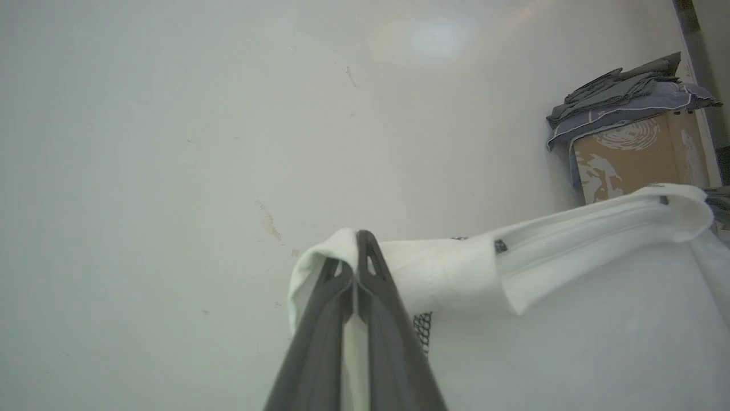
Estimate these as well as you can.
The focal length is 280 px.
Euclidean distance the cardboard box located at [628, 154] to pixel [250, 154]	110.4 cm.
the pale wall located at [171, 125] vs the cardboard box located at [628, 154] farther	The cardboard box.
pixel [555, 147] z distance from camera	99.0 cm.
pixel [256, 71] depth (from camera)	53.1 cm.
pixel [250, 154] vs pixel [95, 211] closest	Pixel [95, 211].
